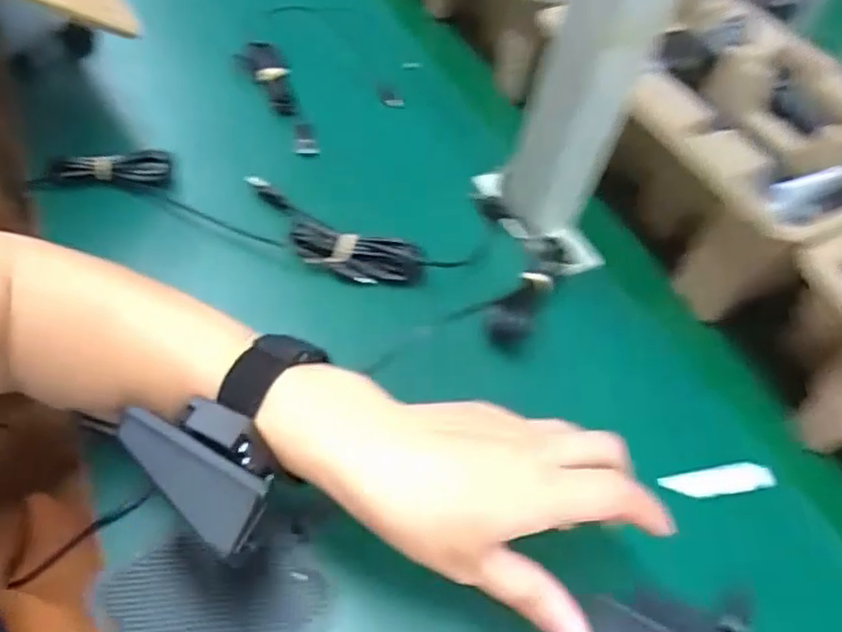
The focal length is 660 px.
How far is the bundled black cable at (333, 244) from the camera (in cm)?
44.2
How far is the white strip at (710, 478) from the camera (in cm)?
35.8
